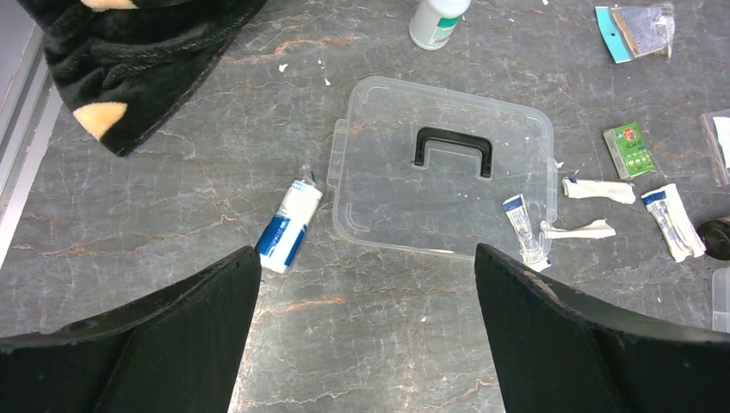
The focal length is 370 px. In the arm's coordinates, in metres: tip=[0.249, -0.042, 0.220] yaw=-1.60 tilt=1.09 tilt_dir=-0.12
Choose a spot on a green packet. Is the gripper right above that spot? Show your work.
Green packet: at (632, 161)
Spot straight below the gripper: (333, 271)
Error right in the image ≈ 0.325 m
Error up in the image ≈ 0.117 m
Image right, in the arm's axes = (cos(yaw), sin(yaw)) = (cos(-1.60), sin(-1.60)) = (-0.029, -1.000)
Image up, in the arm's axes = (-sin(yaw), cos(yaw)) = (1.000, -0.029)
Move = error right × image right + error up × image up = 0.325 × (-0.029, -1.000) + 0.117 × (1.000, -0.029) = (0.108, -0.328) m
New position = tip + move = (0.249, -0.042) + (0.108, -0.328) = (0.357, -0.370) m
Length of the move = √(0.108² + (-0.328)²) = 0.345 m
Lined up (within 0.02 m)? 0.345 ≥ 0.02, so no
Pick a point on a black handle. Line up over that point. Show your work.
Black handle: at (429, 133)
Spot straight below the gripper: (333, 271)
Error right in the image ≈ 0.091 m
Error up in the image ≈ 0.132 m
Image right, in the arm's axes = (cos(yaw), sin(yaw)) = (cos(-1.60), sin(-1.60)) = (-0.029, -1.000)
Image up, in the arm's axes = (-sin(yaw), cos(yaw)) = (1.000, -0.029)
Move = error right × image right + error up × image up = 0.091 × (-0.029, -1.000) + 0.132 × (1.000, -0.029) = (0.129, -0.095) m
New position = tip + move = (0.249, -0.042) + (0.129, -0.095) = (0.378, -0.137) m
Length of the move = √(0.129² + (-0.095)²) = 0.160 m
Lined up already (within 0.02 m)? 0.160 ≥ 0.02, so no
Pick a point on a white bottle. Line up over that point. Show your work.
White bottle: at (434, 21)
Spot straight below the gripper: (333, 271)
Error right in the image ≈ 0.093 m
Error up in the image ≈ 0.241 m
Image right, in the arm's axes = (cos(yaw), sin(yaw)) = (cos(-1.60), sin(-1.60)) = (-0.029, -1.000)
Image up, in the arm's axes = (-sin(yaw), cos(yaw)) = (1.000, -0.029)
Move = error right × image right + error up × image up = 0.093 × (-0.029, -1.000) + 0.241 × (1.000, -0.029) = (0.238, -0.100) m
New position = tip + move = (0.249, -0.042) + (0.238, -0.100) = (0.487, -0.142) m
Length of the move = √(0.238² + (-0.100)²) = 0.258 m
Lined up already (within 0.02 m)? 0.258 ≥ 0.02, so no
